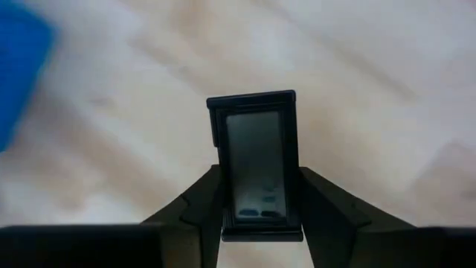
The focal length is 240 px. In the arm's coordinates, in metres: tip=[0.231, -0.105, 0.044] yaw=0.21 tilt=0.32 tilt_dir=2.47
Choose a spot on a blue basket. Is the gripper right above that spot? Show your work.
Blue basket: pixel (25, 32)
Where the gripper would land: (261, 176)
Gap right in the picture ≈ -0.198 m
Gap up in the picture ≈ 0.092 m
Picture right, in the arm's axes = (cos(yaw), sin(yaw)) = (cos(0.21), sin(0.21)) = (0.978, 0.208)
Picture up, in the arm's axes = (-sin(yaw), cos(yaw)) = (-0.208, 0.978)
Move = gap right × picture right + gap up × picture up = -0.198 × (0.978, 0.208) + 0.092 × (-0.208, 0.978) = (-0.213, 0.049) m
New position = tip + move = (0.231, -0.105) + (-0.213, 0.049) = (0.018, -0.056) m
Length of the move = √((-0.213)² + 0.049²) = 0.219 m
Lined up (within 0.02 m)? 0.219 ≥ 0.02, so no
